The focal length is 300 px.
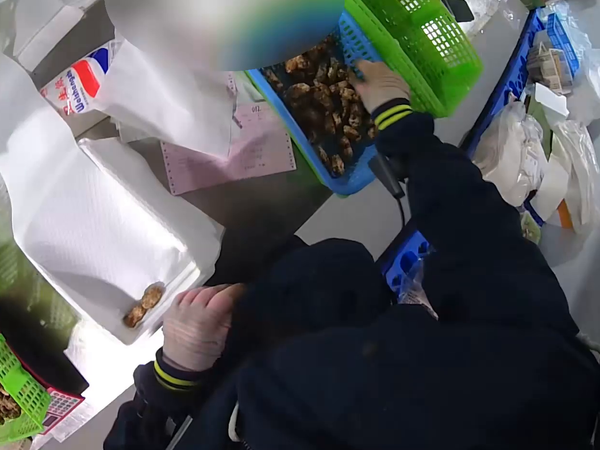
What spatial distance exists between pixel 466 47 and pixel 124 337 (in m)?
0.904

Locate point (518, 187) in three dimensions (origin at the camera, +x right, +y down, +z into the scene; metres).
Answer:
(1.299, -0.193, 1.378)

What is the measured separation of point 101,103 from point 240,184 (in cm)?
30.9

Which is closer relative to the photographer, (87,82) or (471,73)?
(87,82)

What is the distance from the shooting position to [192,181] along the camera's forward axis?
497 mm

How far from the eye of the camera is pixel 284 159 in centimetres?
55.4

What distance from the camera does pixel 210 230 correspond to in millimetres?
487

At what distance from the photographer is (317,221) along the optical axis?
1114 mm

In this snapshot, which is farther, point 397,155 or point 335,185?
point 335,185

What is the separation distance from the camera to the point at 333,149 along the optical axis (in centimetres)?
53.1

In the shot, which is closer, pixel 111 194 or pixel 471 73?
pixel 111 194

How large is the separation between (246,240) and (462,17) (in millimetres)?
890

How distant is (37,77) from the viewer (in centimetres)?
35.5

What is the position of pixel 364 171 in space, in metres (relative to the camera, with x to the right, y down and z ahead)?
(0.117, -0.094, 0.518)

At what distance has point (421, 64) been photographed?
21.79 inches

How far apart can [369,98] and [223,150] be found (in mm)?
268

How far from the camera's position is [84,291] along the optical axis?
15.29 inches

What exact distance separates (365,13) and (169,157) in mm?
436

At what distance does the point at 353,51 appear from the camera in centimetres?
48.6

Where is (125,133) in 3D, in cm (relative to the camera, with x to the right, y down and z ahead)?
(-29.5, -15.7, 42.5)

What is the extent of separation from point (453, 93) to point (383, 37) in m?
0.202
